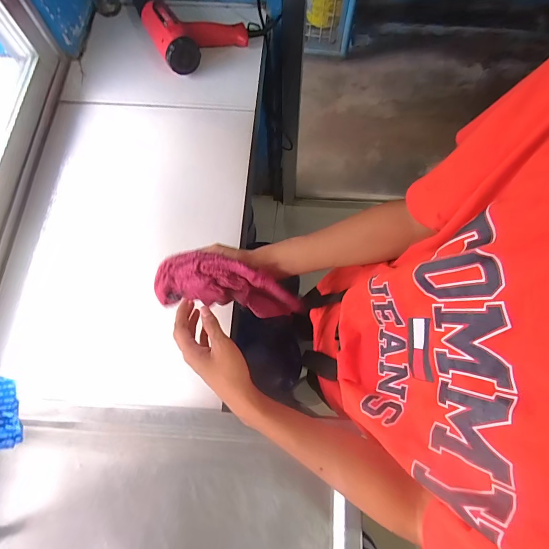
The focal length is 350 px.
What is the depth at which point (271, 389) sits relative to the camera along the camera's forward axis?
3.710 feet

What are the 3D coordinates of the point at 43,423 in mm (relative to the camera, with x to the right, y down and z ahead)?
(-344, 222, 516)

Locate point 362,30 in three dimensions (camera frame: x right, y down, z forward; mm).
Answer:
(577, -1598, 2261)

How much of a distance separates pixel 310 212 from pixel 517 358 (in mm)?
1533

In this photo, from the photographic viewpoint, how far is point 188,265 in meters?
0.496

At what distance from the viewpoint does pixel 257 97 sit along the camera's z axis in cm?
76.4

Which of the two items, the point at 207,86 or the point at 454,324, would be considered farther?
the point at 207,86

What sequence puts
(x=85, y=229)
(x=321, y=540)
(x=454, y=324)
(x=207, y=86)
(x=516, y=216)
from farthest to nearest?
(x=207, y=86) > (x=85, y=229) > (x=321, y=540) > (x=454, y=324) > (x=516, y=216)

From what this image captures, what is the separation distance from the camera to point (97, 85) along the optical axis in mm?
780

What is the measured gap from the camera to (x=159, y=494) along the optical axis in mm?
486

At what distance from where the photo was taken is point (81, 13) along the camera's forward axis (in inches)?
31.17

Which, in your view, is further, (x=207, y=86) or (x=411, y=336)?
(x=207, y=86)

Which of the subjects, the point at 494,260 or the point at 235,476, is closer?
the point at 494,260

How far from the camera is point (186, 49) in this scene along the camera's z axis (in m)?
0.704

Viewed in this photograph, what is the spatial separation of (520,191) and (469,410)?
164mm

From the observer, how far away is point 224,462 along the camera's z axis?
495 mm

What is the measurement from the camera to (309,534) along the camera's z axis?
1.561 ft

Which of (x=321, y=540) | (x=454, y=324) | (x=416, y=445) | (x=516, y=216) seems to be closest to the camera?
(x=516, y=216)

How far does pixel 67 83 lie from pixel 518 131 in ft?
3.007

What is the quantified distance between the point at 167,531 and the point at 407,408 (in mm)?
379

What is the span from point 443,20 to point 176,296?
8.870 ft

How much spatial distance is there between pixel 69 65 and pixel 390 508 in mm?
1024

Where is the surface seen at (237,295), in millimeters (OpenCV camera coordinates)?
(-55, 31, 515)
